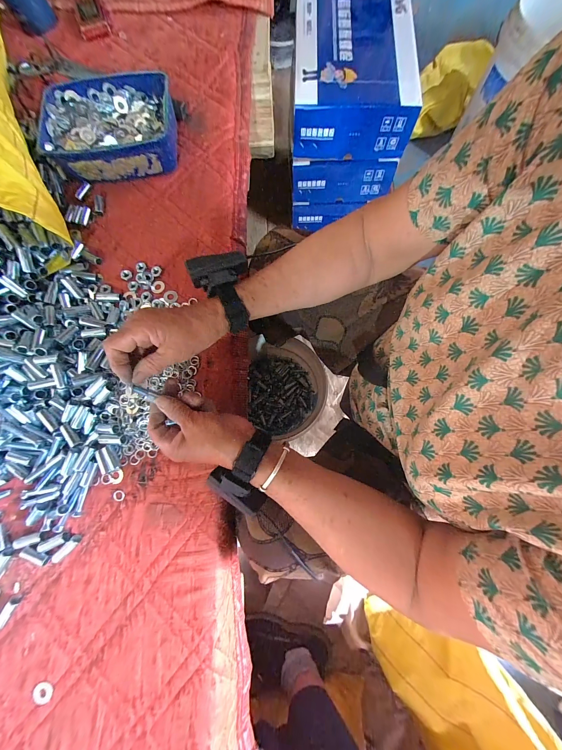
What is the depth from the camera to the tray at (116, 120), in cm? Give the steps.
Edges: (37, 129), (177, 129)
True span across the line of sight ≈ 23.4 cm
Span in the image = 177 - 37 = 140 px
Focal length ≈ 270 px
Depth = focal length · true span / span in the image = 270 · 23.4 / 140 = 45.1 cm
